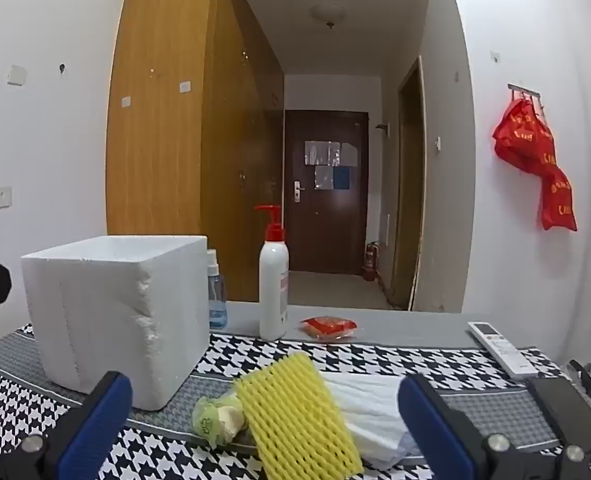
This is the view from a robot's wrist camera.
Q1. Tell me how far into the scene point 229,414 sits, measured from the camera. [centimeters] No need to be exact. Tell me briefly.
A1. The z-distance from the camera to point 229,414 is 24 cm.

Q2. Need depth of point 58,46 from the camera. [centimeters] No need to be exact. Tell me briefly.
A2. Measured from the camera, point 58,46 is 101 cm away.

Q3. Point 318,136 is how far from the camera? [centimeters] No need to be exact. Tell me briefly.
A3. Seen from the camera, point 318,136 lies at a depth of 386 cm.

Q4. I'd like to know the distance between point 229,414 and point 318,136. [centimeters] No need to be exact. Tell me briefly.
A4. From point 229,414 to point 318,136 it is 391 cm.

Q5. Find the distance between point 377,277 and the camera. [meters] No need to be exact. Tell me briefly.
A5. Point 377,277 appears at a camera distance of 3.73 m.

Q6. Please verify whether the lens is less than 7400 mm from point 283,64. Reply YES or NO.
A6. YES.

